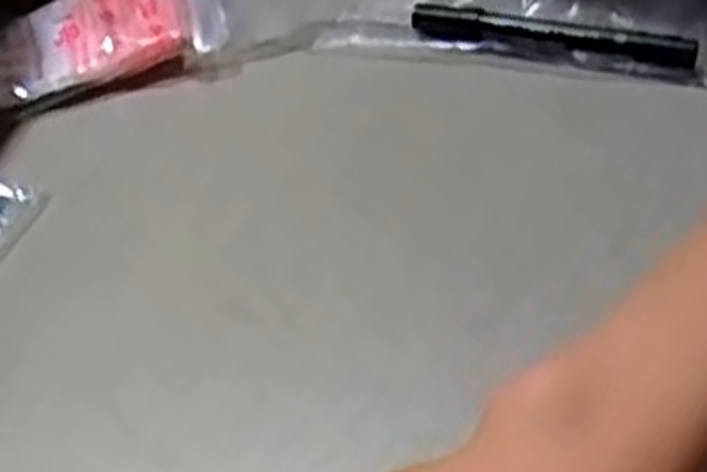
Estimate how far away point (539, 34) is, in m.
0.54
